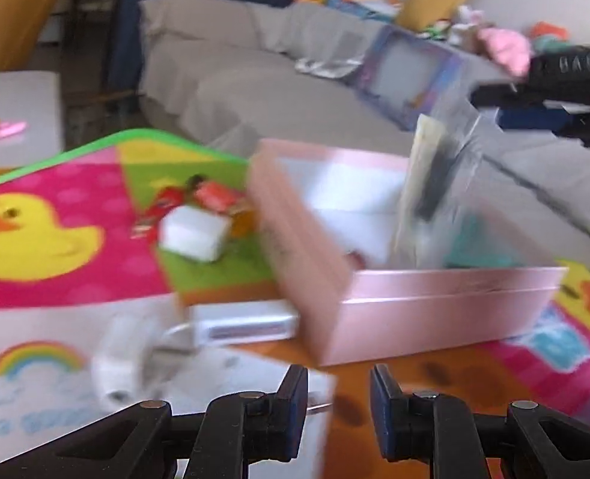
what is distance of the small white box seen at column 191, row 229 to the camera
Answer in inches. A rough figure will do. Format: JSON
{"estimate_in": 13}
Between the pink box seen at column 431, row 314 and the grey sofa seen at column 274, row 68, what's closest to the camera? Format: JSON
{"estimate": "pink box"}
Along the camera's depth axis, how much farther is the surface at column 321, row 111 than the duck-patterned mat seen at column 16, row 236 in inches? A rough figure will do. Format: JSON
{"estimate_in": 35}
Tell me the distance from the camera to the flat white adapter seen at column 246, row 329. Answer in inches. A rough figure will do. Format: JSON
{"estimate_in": 10}
